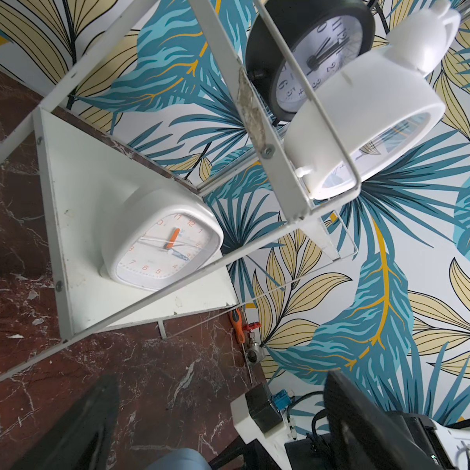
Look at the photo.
What is the two-direction offset between the gripper axis and the clock at (327, 30)?
right by 3.0 inches; up by 4.9 inches
fingertips to the clock at (327, 30), forward component along the approach axis only?
6.5 inches
